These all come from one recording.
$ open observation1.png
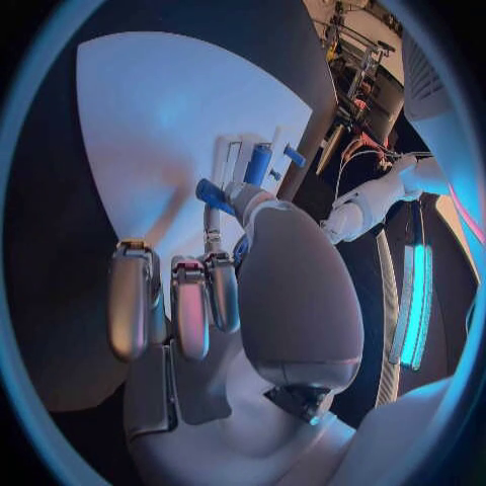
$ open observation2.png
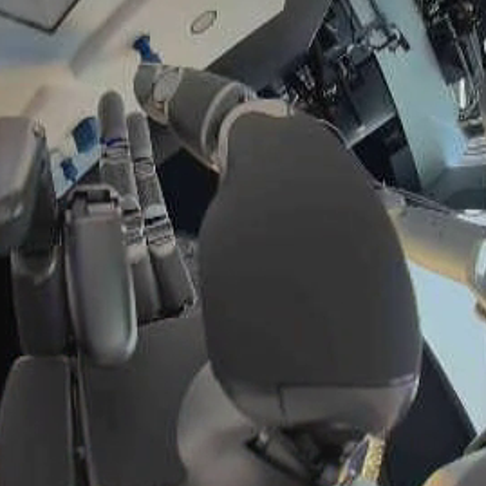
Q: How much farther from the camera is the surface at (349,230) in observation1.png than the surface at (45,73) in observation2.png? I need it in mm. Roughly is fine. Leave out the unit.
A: 215
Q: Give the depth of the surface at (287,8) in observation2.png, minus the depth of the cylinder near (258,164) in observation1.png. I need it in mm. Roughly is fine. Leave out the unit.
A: 71
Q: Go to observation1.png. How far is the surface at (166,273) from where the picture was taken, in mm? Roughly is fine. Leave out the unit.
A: 170
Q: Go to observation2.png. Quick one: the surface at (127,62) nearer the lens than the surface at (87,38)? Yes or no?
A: No.
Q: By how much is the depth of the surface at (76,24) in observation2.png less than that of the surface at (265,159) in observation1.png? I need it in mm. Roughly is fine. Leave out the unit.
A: 72
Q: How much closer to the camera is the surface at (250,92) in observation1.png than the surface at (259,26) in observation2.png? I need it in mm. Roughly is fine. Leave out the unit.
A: 113
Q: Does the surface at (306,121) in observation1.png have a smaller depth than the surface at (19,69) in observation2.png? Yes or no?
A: No.
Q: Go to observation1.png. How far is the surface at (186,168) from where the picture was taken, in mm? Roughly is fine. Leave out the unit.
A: 112
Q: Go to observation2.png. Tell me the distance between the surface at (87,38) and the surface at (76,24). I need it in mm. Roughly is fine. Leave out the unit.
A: 14
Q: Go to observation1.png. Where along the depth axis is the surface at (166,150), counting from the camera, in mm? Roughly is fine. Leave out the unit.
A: 86
